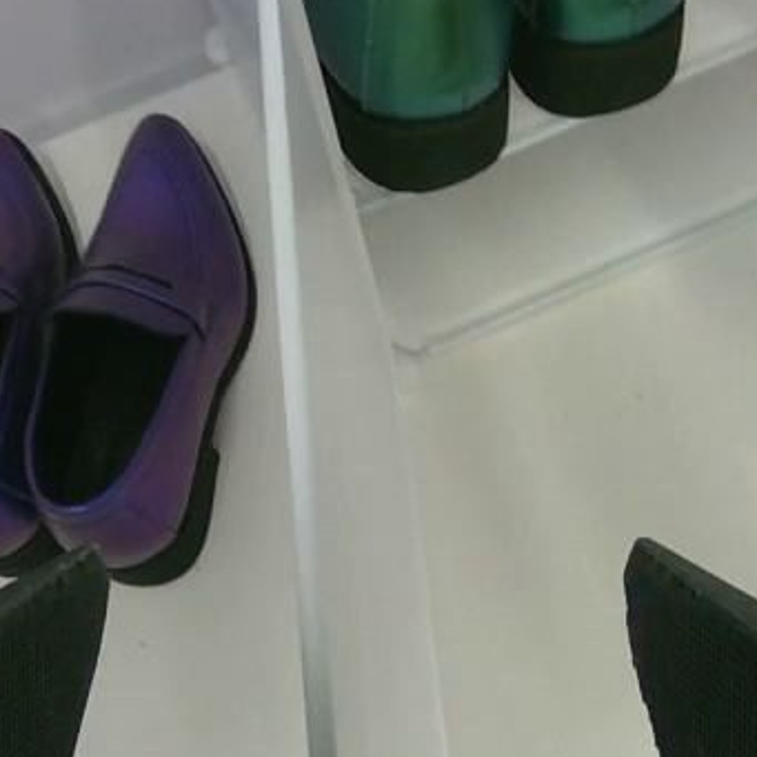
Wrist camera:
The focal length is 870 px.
Prompt: Suppose a haze effect is added that grows stronger toward the bottom of the picture; which of the glossy green loafer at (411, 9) or the purple shoe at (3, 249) looks hazier?
Response: the purple shoe

Prompt: A scan reads the image's pixels row by row starting from the bottom. Which does it reach first, the glossy green loafer or the purple shoe?
Response: the purple shoe

Prompt: If a perception system reported the purple shoe's side relative to the gripper in the camera view with left and right swapped by a bug, which side would it report, left or right?
Response: right

Prompt: If we keep only the pixel columns to the right of the glossy green loafer's center, is the purple shoe's center kept?
Response: no

